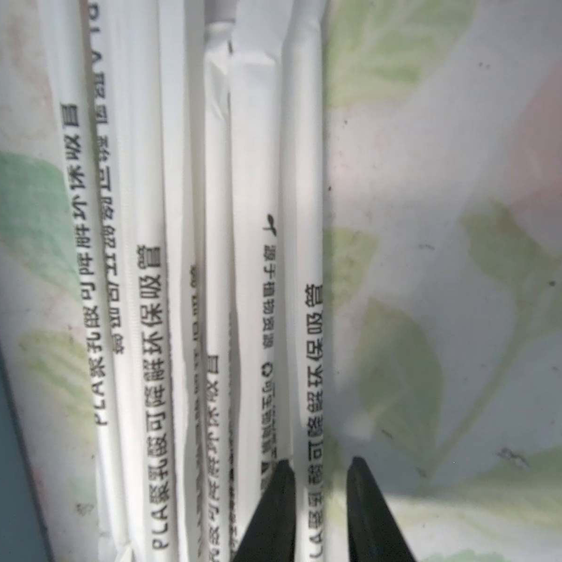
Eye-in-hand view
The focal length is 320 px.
offset from gripper axis to the outermost straw located at [309, 244] = left: 0.1 cm and up: 5.7 cm
